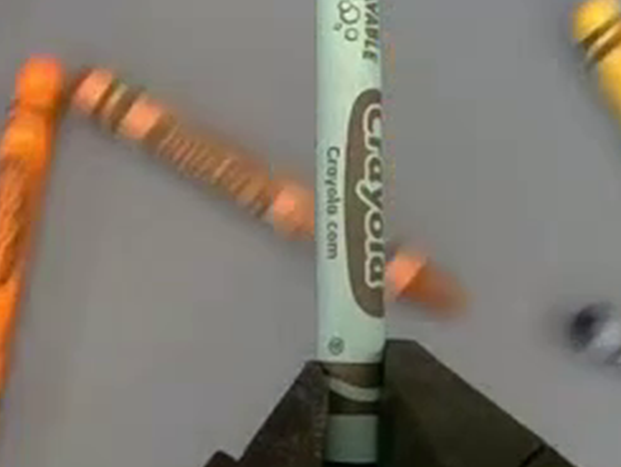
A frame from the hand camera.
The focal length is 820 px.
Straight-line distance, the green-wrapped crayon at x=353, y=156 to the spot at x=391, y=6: 9.4 cm.
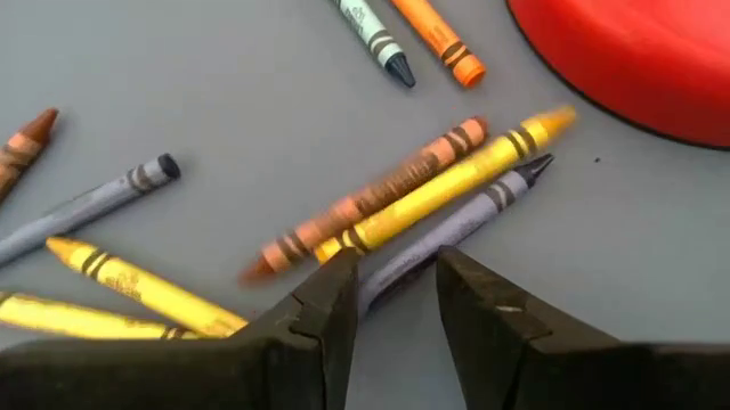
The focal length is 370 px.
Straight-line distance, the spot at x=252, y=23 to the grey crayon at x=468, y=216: 10.6 cm.
